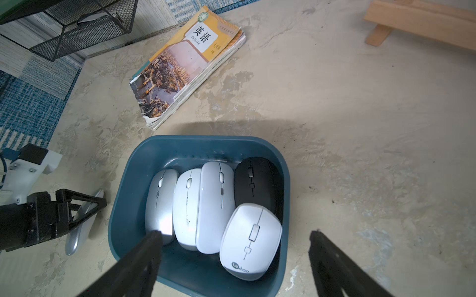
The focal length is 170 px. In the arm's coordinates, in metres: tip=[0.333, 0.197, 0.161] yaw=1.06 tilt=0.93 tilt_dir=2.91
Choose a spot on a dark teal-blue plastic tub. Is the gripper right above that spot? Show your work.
Dark teal-blue plastic tub: at (191, 271)
Where the gripper would land: (265, 235)
Gap right in the picture ≈ -0.101 m
Gap up in the picture ≈ -0.041 m
Picture right, in the arm's axes = (cos(yaw), sin(yaw)) = (cos(1.06), sin(1.06)) = (0.489, 0.872)
Picture up, in the arm's axes = (-sin(yaw), cos(yaw)) = (-0.872, 0.489)
Move = gap right × picture right + gap up × picture up = -0.101 × (0.489, 0.872) + (-0.041) × (-0.872, 0.489) = (-0.014, -0.108) m
Goal = tip + move = (0.333, 0.197) + (-0.014, -0.108) = (0.319, 0.089) m
Length of the move = √((-0.014)² + (-0.108)²) = 0.109 m
Lined up (within 0.02 m)? 0.109 ≥ 0.02, so no
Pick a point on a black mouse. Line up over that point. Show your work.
Black mouse: at (258, 180)
Where the gripper would land: (265, 235)
Gap right in the picture ≈ -0.011 m
Gap up in the picture ≈ 0.061 m
Picture right, in the arm's axes = (cos(yaw), sin(yaw)) = (cos(1.06), sin(1.06)) = (0.489, 0.872)
Picture up, in the arm's axes = (-sin(yaw), cos(yaw)) = (-0.872, 0.489)
Move = gap right × picture right + gap up × picture up = -0.011 × (0.489, 0.872) + 0.061 × (-0.872, 0.489) = (-0.059, 0.020) m
Goal = tip + move = (0.333, 0.197) + (-0.059, 0.020) = (0.274, 0.217) m
Length of the move = √((-0.059)² + 0.020²) = 0.062 m
Already lined up (within 0.02 m)? 0.062 ≥ 0.02, so no
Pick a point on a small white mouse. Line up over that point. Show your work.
Small white mouse: at (187, 187)
Where the gripper would land: (265, 235)
Gap right in the picture ≈ -0.122 m
Gap up in the picture ≈ 0.059 m
Picture right, in the arm's axes = (cos(yaw), sin(yaw)) = (cos(1.06), sin(1.06)) = (0.489, 0.872)
Picture up, in the arm's axes = (-sin(yaw), cos(yaw)) = (-0.872, 0.489)
Move = gap right × picture right + gap up × picture up = -0.122 × (0.489, 0.872) + 0.059 × (-0.872, 0.489) = (-0.111, -0.078) m
Goal = tip + move = (0.333, 0.197) + (-0.111, -0.078) = (0.222, 0.119) m
Length of the move = √((-0.111)² + (-0.078)²) = 0.136 m
Already lined up (within 0.02 m)? 0.136 ≥ 0.02, so no
